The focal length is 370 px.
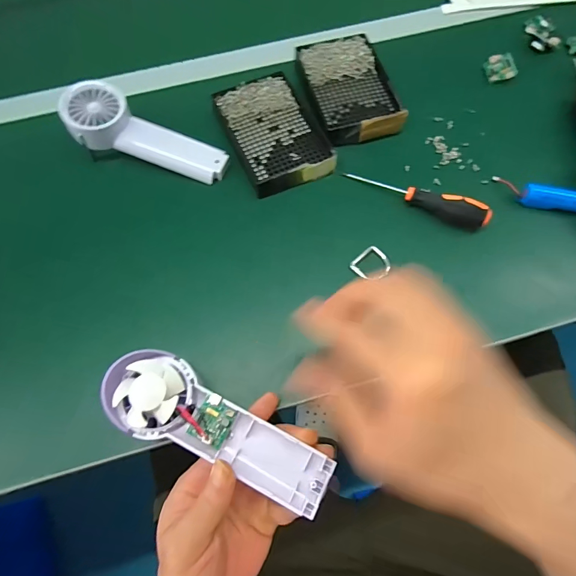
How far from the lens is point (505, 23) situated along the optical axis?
48.3 cm

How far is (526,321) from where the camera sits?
38.6 centimetres

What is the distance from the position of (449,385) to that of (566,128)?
39.0 centimetres

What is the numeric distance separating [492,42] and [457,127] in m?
0.157

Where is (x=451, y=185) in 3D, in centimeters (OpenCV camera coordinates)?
(17.1, -10.7, 39.2)

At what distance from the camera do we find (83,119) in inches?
14.66

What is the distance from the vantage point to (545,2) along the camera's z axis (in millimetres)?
496

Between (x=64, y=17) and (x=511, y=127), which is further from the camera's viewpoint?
(x=64, y=17)

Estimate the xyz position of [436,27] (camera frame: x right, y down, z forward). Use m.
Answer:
(0.194, -0.339, 0.488)

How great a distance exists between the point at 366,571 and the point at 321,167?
0.415 m

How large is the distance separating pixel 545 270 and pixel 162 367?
14.64 inches

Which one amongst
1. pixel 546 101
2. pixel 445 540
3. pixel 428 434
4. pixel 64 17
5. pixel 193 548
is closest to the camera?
pixel 428 434

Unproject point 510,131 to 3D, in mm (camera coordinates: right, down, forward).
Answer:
(245, -173, 413)

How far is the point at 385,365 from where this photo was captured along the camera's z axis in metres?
0.193

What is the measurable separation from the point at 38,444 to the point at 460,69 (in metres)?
1.002

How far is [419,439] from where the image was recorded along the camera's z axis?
17.8 centimetres

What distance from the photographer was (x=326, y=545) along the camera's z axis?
15.55 inches

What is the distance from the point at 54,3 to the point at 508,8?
907mm

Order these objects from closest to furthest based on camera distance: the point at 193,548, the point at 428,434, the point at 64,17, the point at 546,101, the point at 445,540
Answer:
1. the point at 428,434
2. the point at 193,548
3. the point at 445,540
4. the point at 546,101
5. the point at 64,17

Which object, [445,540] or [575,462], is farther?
[445,540]

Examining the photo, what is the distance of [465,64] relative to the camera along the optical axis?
46.3 cm

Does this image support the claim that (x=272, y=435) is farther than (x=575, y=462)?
Yes

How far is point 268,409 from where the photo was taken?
0.296m
